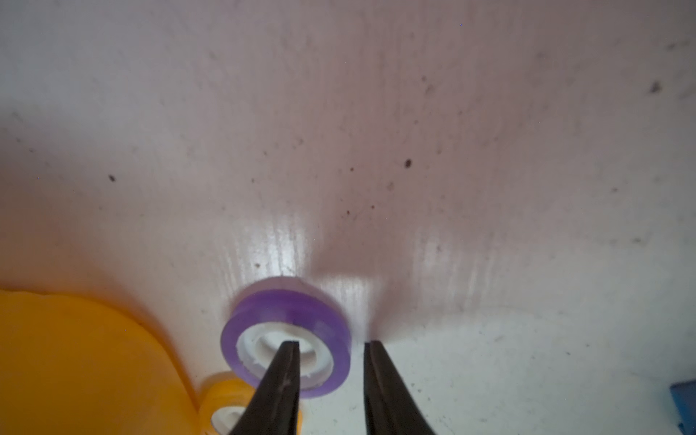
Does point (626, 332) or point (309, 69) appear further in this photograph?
point (626, 332)

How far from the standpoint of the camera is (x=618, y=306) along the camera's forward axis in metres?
0.083

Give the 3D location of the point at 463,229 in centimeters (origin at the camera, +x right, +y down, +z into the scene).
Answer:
(3.9, 0.4, 7.6)

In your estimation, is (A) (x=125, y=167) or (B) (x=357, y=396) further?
(B) (x=357, y=396)

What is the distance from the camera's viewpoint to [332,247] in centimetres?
8.4

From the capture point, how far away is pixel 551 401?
108 mm

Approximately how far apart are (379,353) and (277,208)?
2.27 inches

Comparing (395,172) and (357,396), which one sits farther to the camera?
(357,396)

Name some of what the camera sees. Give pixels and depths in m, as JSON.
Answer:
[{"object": "purple tape roll", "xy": [286, 313], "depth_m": 0.090}]

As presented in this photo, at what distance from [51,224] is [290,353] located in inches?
3.96

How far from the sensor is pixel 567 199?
6.9 cm

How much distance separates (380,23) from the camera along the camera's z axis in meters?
0.056

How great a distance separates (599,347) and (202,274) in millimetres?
154

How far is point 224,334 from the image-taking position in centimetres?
10.1

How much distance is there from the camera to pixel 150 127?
0.072 metres

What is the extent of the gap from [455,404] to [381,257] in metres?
0.087

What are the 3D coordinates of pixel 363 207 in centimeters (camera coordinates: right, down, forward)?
(0.7, -0.3, 7.7)

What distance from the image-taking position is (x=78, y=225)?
9.1 centimetres
